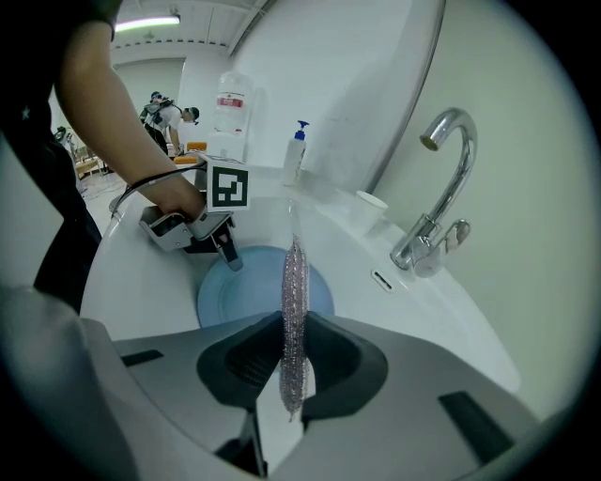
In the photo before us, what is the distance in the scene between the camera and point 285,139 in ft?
1.922

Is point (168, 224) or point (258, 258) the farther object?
point (258, 258)

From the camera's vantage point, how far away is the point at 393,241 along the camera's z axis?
287mm

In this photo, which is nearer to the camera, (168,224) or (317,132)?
(168,224)

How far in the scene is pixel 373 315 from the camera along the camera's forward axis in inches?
9.56

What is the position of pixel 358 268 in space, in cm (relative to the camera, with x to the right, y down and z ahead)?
(12.2, 5.7, 27.0)

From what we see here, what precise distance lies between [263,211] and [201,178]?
0.597 ft

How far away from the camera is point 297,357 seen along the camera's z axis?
0.087 m

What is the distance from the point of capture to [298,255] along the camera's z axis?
0.113 metres

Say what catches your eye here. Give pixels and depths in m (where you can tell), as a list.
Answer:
- silver mesh scrubber (294, 301)
- plate (238, 292): 0.253 m

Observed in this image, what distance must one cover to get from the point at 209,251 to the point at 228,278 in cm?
6.3

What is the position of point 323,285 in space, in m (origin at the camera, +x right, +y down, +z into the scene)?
(0.055, 0.096, 0.294)

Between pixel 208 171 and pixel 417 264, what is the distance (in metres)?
0.314

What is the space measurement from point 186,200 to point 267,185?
0.278m

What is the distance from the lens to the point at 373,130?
306mm

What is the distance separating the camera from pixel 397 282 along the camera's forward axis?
0.217m

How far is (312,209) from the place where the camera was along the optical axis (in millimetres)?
348

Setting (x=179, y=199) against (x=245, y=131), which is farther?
(x=245, y=131)
